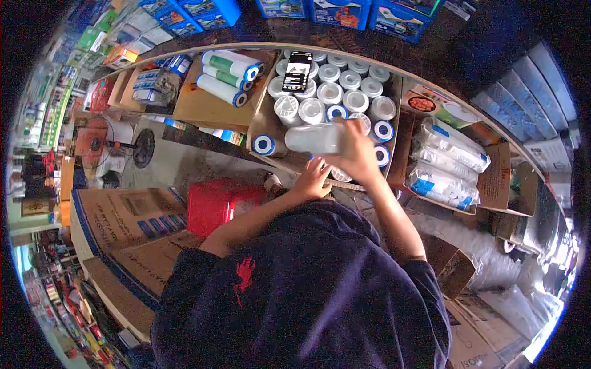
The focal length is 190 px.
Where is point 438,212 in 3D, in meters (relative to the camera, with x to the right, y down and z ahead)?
(1.188, 0.179, 1.242)

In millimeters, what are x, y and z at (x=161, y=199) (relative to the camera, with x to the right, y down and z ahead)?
(-997, 67, 1143)

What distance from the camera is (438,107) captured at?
38.8 centimetres

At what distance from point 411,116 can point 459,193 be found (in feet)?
0.96

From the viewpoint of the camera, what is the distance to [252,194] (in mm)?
1209

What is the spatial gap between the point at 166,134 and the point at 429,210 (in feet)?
7.83

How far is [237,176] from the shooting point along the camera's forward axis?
1.31 metres

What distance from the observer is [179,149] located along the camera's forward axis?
139.6 centimetres

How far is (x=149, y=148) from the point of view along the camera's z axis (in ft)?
4.82

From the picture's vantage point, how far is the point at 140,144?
1.49 meters

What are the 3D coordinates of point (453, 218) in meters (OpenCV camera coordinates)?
(1.443, 0.254, 1.280)

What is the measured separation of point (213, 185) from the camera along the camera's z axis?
1314 mm

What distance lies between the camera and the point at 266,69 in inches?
20.64

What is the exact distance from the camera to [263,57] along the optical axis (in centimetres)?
52.1
